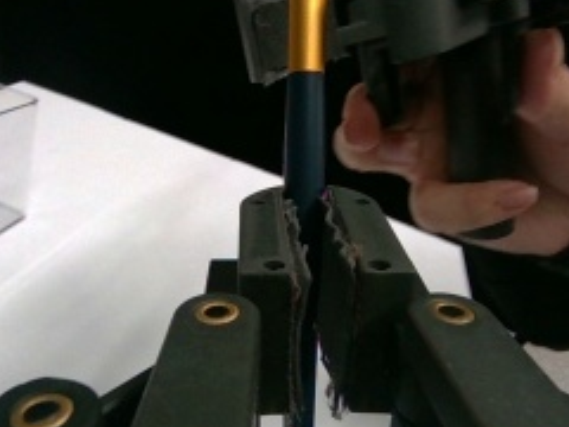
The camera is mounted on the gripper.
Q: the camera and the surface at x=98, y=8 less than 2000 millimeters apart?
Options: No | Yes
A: Yes
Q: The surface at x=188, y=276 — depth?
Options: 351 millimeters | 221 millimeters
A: 351 millimeters
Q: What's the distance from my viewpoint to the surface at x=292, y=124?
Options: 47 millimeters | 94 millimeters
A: 94 millimeters
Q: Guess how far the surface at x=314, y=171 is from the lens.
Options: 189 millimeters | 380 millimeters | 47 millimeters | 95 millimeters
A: 95 millimeters
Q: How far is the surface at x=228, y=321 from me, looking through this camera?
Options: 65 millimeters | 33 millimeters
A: 65 millimeters
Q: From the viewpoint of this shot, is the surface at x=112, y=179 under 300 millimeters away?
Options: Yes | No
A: No
